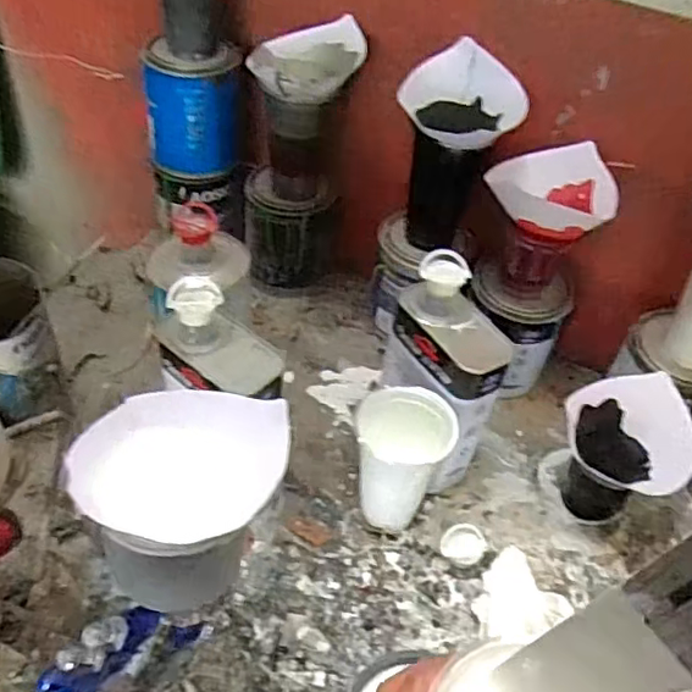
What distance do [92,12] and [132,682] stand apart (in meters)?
0.907

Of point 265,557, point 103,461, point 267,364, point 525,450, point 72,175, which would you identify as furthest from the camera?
point 72,175

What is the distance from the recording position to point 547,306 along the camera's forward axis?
2.387 ft

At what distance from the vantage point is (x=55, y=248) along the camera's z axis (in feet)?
4.143

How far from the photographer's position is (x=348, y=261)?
92.4cm

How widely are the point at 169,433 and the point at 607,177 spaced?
47.0 centimetres

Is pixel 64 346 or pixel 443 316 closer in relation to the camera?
pixel 443 316

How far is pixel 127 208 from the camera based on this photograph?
44.64 inches

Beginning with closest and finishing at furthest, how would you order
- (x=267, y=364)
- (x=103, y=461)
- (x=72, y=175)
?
(x=103, y=461)
(x=267, y=364)
(x=72, y=175)

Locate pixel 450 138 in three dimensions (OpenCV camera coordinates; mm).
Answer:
(100, -197, 673)

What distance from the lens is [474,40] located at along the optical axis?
0.674 m

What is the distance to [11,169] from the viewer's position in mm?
1138

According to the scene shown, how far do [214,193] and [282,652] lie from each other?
1.682ft

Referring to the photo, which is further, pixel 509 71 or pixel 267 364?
pixel 509 71

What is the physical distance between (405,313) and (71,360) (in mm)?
385

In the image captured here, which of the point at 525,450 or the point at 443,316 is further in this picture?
the point at 525,450

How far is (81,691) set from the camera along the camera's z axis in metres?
0.511

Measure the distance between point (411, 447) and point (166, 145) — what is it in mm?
453

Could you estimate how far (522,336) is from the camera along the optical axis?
0.736 metres

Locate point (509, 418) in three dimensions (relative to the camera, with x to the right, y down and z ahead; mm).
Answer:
(184, 81, 798)

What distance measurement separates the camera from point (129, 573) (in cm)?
44.2

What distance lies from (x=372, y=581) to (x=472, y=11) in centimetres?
53.8

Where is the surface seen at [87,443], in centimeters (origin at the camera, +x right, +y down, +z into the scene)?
(-14.5, 5.5, 39.6)
